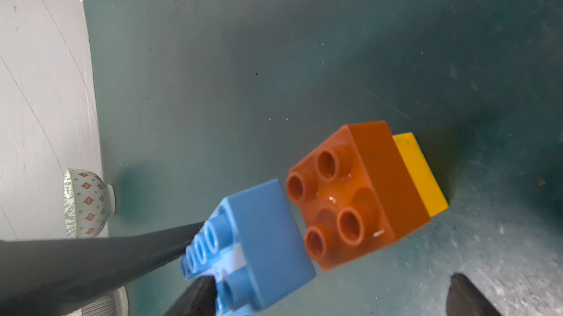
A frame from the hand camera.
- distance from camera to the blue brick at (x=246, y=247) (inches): 3.8
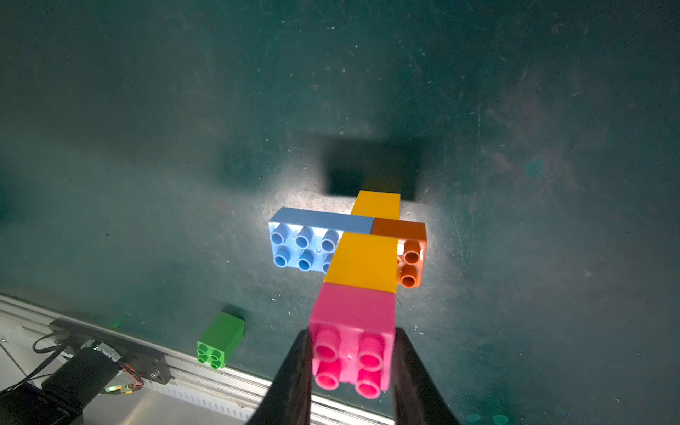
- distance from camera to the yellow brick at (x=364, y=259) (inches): 4.5
